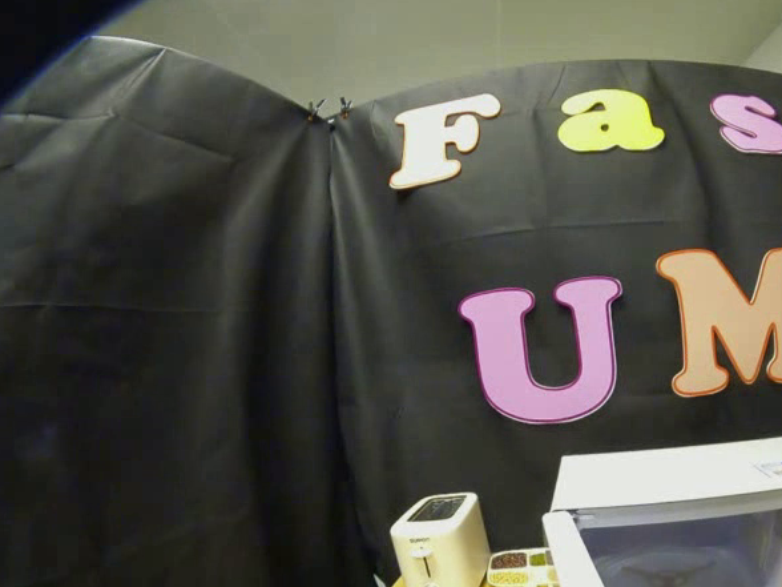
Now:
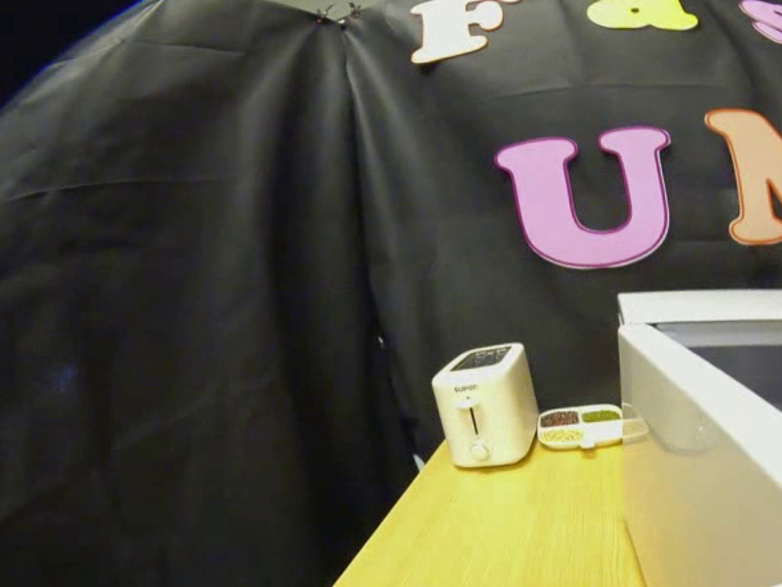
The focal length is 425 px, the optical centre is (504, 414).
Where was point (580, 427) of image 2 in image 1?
[526, 571]
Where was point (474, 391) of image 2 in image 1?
[427, 543]
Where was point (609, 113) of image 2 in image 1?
[567, 260]
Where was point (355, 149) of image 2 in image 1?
[333, 285]
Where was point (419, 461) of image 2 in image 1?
[381, 585]
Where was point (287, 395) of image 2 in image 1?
[260, 527]
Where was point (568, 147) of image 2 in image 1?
[526, 299]
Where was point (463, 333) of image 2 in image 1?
[423, 477]
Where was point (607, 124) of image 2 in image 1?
[564, 273]
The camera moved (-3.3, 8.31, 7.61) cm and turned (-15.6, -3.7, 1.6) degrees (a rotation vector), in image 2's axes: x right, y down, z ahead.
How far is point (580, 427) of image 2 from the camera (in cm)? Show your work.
Same point in image 1: (526, 571)
Lens distortion: too large to triangulate
Depth ≈ 65.8 cm
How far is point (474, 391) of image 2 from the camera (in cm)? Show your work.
Same point in image 1: (427, 543)
Lens distortion: too large to triangulate
Depth ≈ 57.0 cm
